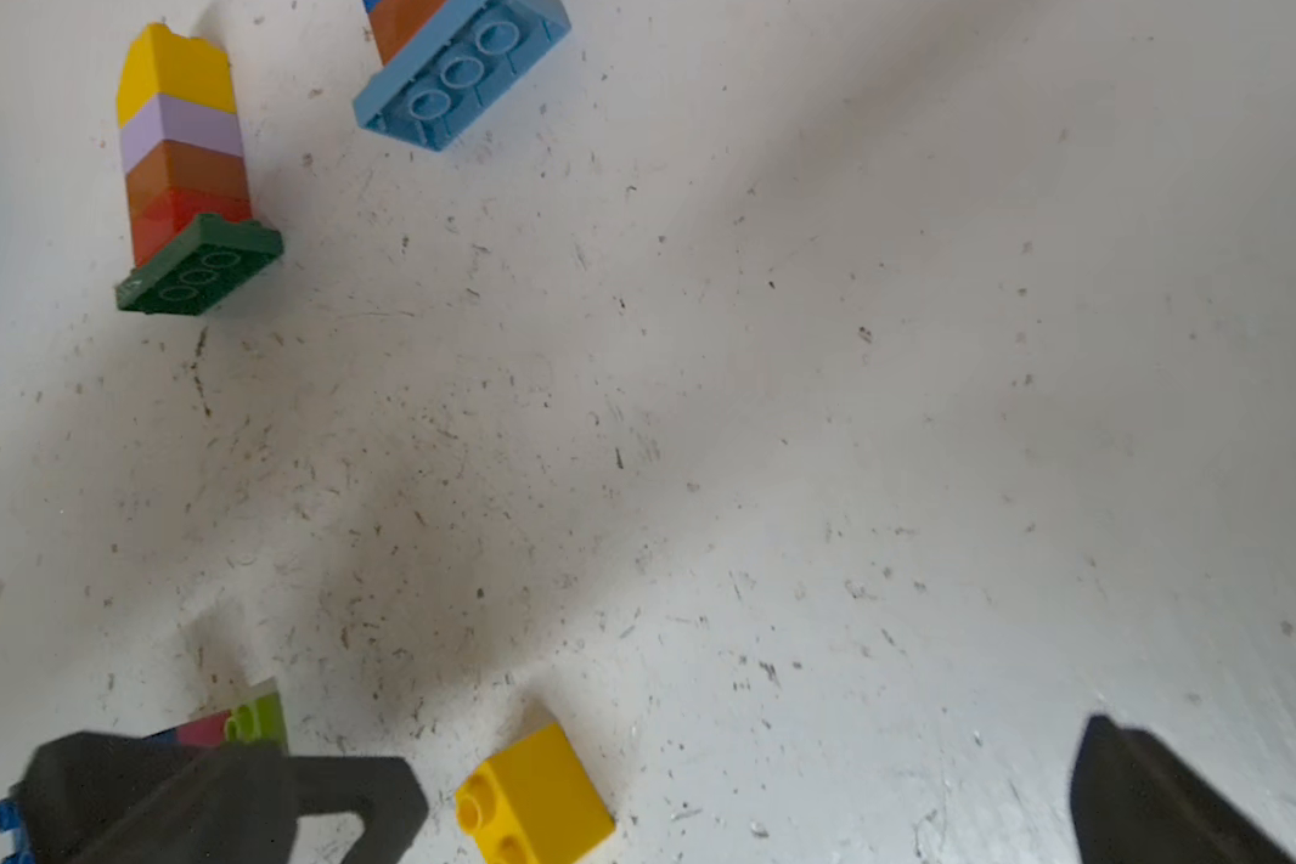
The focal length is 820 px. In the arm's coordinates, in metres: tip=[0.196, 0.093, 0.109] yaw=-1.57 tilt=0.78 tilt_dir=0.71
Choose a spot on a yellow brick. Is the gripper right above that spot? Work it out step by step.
Yellow brick: at (530, 811)
Spot straight below the gripper: (927, 612)
Offset right in the image: about -0.096 m
Offset up in the image: about -0.055 m
Image right, in the arm's axes = (cos(yaw), sin(yaw)) = (cos(-1.57), sin(-1.57)) = (0.001, -1.000)
Image up, in the arm's axes = (-sin(yaw), cos(yaw)) = (1.000, 0.001)
Move = offset right * image right + offset up * image up = -0.096 * (0.001, -1.000) + (-0.055) * (1.000, 0.001) = (-0.055, 0.096) m
Goal = tip + move = (0.196, 0.093) + (-0.055, 0.096) = (0.141, 0.189) m
Distance to move = sqrt((-0.055)^2 + 0.096^2) = 0.111 m
Lined up (within 0.02 m)? 0.111 >= 0.02, so no
